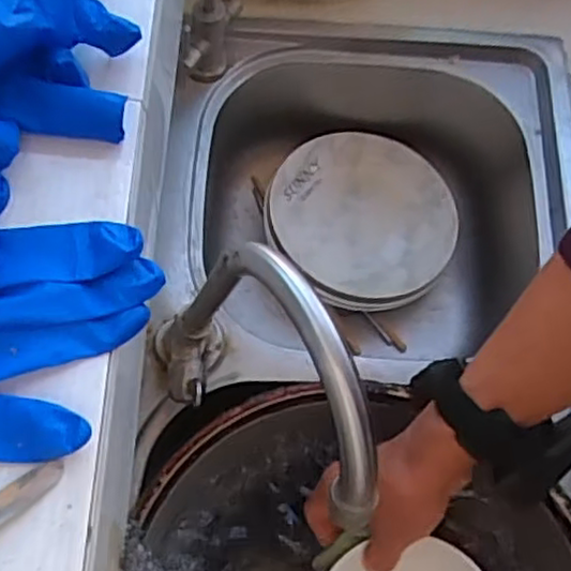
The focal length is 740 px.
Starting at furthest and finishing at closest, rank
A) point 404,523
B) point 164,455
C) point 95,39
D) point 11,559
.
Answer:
1. point 164,455
2. point 404,523
3. point 95,39
4. point 11,559

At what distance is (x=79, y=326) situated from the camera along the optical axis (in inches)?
11.66

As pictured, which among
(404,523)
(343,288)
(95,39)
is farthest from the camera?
(343,288)

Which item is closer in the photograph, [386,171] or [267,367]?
[267,367]

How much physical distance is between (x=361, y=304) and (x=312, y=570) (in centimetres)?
27.2

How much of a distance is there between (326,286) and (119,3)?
42.8 centimetres

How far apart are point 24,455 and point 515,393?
0.958 ft

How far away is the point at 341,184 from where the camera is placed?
832 mm

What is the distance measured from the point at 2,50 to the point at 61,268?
99 mm

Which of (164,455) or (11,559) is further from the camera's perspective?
(164,455)

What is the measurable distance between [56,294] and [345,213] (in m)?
0.557

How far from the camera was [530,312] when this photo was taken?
0.442m

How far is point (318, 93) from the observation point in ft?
2.535

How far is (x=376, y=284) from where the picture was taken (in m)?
0.772

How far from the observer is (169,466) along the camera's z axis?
558mm

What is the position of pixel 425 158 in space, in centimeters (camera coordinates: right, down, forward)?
(14.8, -13.7, 81.8)

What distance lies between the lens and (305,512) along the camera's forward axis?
0.576 m

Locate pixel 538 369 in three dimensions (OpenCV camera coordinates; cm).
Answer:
(14.1, 4.7, 43.8)

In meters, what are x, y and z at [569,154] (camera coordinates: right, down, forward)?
(0.253, -0.118, 0.702)

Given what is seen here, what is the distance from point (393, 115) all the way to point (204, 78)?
0.217 meters

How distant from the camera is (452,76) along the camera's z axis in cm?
75.3

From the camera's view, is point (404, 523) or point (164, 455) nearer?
point (404, 523)

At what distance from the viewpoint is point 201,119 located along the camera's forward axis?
2.267ft
